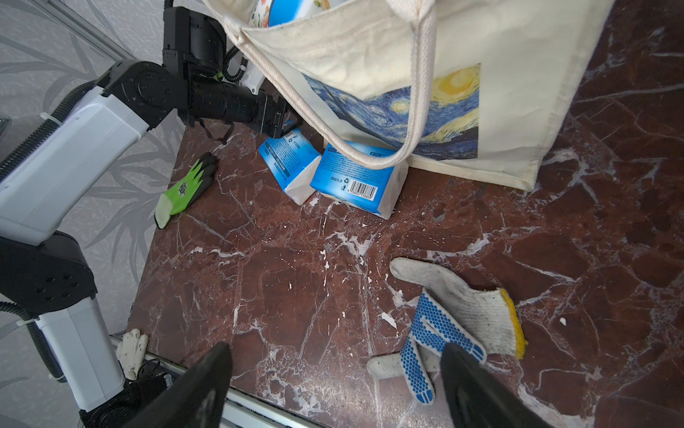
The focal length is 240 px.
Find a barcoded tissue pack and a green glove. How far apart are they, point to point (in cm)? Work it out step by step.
Barcoded tissue pack: at (290, 156), depth ≈ 44.5 cm
Green glove: at (186, 190), depth ≈ 66.4 cm
Difference in the image plane ≈ 33.0 cm
Depth difference = 66.4 - 44.5 = 21.9 cm
Distance = √(difference in the image plane² + depth difference²) = √(33.0² + 21.9²) = 39.6 cm
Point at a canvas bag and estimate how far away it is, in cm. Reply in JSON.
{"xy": [350, 61], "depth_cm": 19.9}
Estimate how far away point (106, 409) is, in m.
0.391
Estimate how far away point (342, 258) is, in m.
0.423
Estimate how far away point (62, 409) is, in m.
0.594
